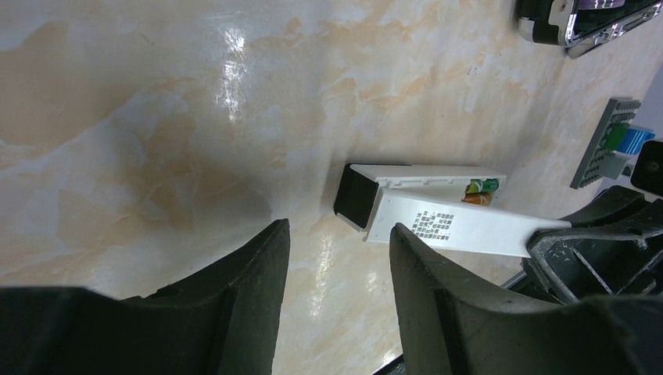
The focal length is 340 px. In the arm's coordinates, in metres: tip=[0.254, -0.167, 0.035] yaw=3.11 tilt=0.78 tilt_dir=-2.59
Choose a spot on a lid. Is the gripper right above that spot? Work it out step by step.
Lid: at (453, 226)
Going straight down, the gripper lands at: (306, 210)
Gap right in the picture ≈ 0.067 m
Gap up in the picture ≈ -0.016 m
Picture right, in the arm's axes = (cos(yaw), sin(yaw)) = (cos(3.11), sin(3.11)) = (-1.000, 0.032)
Picture up, in the arm's axes = (-sin(yaw), cos(yaw)) = (-0.032, -1.000)
Move = gap right · picture right + gap up · picture up = 0.067 · (-1.000, 0.032) + (-0.016) · (-0.032, -1.000) = (-0.066, 0.018) m
Target = tip + move = (0.254, -0.167) + (-0.066, 0.018) = (0.188, -0.149) m
Distance to move = √((-0.066)² + 0.018²) = 0.068 m
Lined up (within 0.02 m)? 0.068 ≥ 0.02, so no
